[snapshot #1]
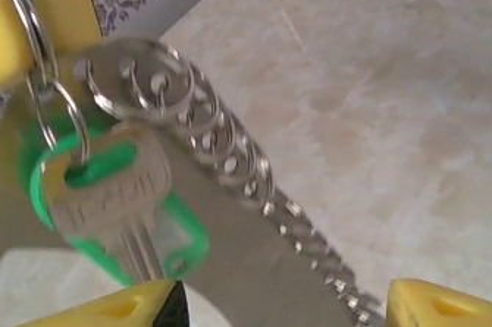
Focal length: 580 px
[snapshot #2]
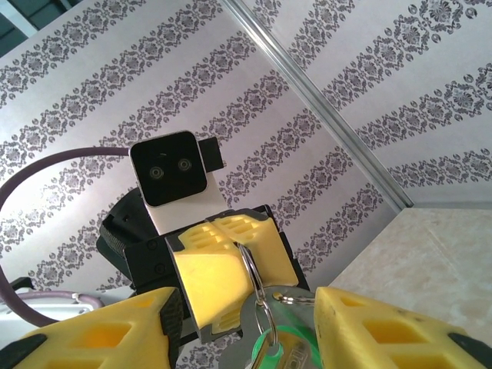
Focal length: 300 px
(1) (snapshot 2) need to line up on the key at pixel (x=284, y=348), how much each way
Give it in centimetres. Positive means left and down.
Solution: -1.3, 3.0
